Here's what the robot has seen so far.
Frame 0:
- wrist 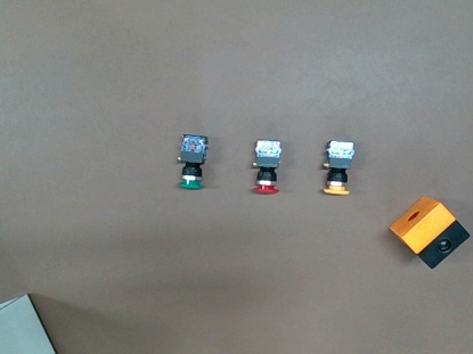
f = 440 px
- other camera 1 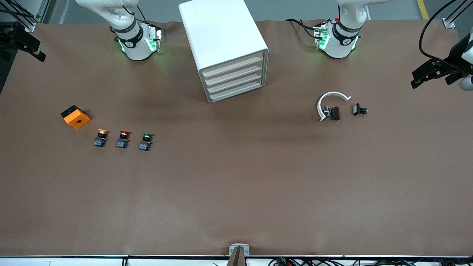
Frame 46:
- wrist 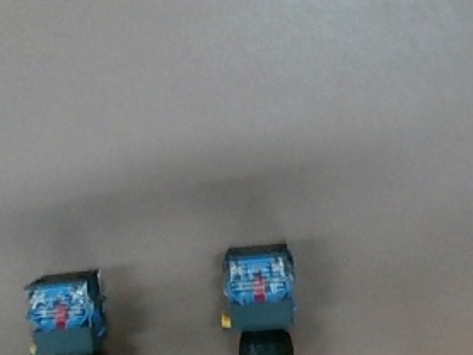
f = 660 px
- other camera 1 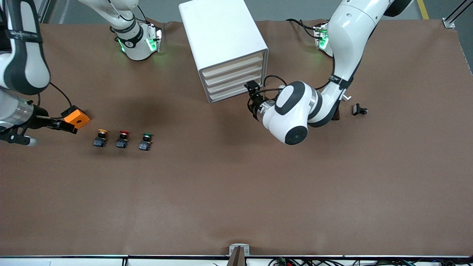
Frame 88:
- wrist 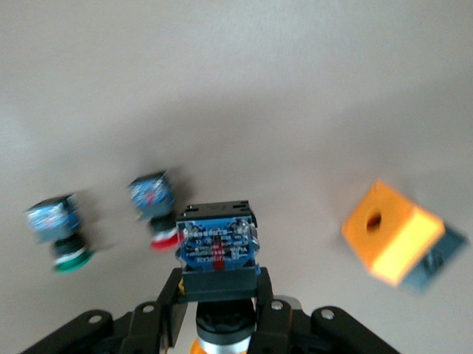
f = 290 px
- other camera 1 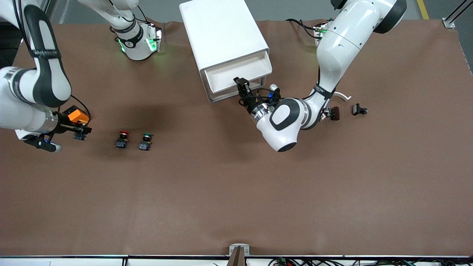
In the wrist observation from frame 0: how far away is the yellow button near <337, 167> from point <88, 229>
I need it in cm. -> around 39.7 cm
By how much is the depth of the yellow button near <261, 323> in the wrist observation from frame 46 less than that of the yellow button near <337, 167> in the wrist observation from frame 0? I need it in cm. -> 30.1 cm
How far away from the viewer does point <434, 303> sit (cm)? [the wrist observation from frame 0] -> around 66.3 cm
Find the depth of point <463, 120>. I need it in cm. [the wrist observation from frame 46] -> around 34.0 cm
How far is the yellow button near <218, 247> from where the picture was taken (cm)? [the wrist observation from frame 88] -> around 13.6 cm
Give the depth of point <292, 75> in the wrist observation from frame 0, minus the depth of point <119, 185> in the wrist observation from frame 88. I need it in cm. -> 34.7 cm
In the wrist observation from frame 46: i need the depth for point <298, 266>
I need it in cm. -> around 35.8 cm
